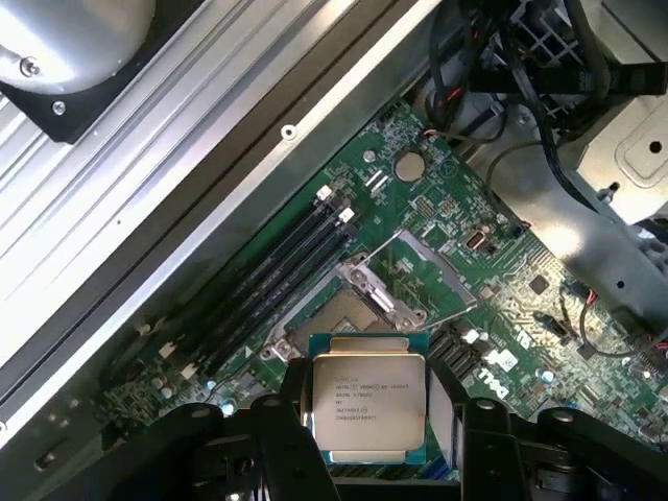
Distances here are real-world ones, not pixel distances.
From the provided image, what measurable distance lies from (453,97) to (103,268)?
9.51 inches

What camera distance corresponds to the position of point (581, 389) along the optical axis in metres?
0.287

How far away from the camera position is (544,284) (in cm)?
28.2

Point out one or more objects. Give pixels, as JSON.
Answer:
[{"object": "cpu cover", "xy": [450, 276]}]

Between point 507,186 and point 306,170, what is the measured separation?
147 millimetres

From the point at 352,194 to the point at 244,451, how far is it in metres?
0.207

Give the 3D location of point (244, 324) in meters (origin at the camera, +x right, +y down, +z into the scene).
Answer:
(-0.061, 0.048, 0.284)

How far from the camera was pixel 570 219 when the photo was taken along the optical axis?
29.5 centimetres

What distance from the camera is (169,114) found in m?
0.301

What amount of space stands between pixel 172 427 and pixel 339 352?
6.2 cm

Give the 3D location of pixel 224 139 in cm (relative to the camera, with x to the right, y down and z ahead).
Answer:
(-3.4, -3.6, 12.9)

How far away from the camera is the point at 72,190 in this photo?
0.999ft

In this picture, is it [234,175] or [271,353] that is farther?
[271,353]

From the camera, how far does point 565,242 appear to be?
0.296 meters

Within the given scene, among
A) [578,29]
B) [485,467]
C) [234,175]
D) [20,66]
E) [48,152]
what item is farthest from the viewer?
[48,152]

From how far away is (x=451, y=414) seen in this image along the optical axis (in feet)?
0.361

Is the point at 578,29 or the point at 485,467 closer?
the point at 485,467

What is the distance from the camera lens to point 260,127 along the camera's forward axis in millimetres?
129
